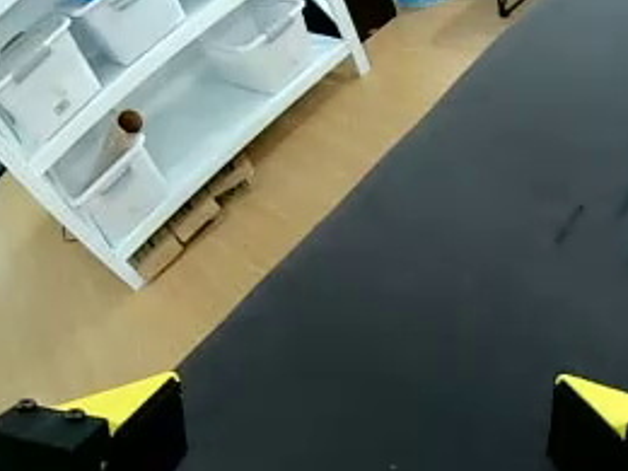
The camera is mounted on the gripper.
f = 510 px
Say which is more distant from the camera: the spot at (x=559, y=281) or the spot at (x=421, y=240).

the spot at (x=421, y=240)

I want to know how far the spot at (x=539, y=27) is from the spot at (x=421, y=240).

309 millimetres

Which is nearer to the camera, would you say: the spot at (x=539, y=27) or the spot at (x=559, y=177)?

the spot at (x=559, y=177)

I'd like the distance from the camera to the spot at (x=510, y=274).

347 millimetres

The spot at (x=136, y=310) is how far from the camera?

1535 millimetres

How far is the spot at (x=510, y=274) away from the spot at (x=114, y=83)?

1218 millimetres

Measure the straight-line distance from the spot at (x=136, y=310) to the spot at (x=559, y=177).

1415 millimetres

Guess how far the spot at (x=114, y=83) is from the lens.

1257 millimetres

